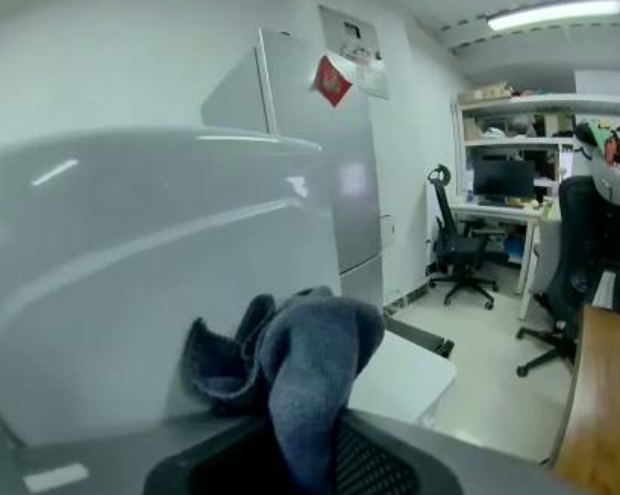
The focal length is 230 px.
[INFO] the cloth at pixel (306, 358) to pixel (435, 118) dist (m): 2.8
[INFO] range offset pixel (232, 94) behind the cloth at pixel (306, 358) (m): 0.7
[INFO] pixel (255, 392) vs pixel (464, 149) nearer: pixel (255, 392)
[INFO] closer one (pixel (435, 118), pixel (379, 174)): pixel (379, 174)
